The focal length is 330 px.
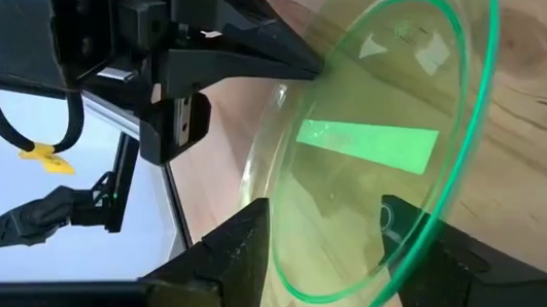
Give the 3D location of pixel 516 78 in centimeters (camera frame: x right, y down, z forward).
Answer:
(7.3, -2.2, 9.5)

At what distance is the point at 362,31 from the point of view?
15.2cm

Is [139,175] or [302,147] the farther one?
[139,175]

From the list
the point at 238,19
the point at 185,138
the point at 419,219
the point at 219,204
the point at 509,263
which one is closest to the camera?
the point at 509,263

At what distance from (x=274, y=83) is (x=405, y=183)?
119mm

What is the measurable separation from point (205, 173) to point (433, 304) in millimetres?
251

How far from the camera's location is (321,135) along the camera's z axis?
0.558 feet

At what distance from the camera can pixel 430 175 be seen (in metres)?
0.116

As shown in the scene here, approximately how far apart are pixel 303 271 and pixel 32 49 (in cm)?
15.8

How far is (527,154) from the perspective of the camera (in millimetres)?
91

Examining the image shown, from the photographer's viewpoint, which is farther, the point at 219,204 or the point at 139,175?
the point at 139,175

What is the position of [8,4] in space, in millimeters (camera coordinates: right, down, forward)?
(-103, -58, 136)

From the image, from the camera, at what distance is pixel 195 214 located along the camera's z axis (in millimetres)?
315

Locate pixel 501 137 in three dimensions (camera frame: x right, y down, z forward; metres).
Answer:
(0.070, -0.005, 0.097)

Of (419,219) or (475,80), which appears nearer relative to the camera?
(419,219)

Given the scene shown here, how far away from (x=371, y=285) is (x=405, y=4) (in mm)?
116

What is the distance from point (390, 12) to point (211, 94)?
0.202 meters

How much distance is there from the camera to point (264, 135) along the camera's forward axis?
0.220 meters

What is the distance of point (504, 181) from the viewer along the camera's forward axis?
96mm

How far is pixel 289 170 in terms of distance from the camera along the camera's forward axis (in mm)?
192

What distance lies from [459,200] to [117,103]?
50.3 cm

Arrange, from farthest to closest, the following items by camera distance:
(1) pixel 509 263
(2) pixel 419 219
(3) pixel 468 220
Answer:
(3) pixel 468 220 → (2) pixel 419 219 → (1) pixel 509 263

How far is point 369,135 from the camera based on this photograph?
0.143 m
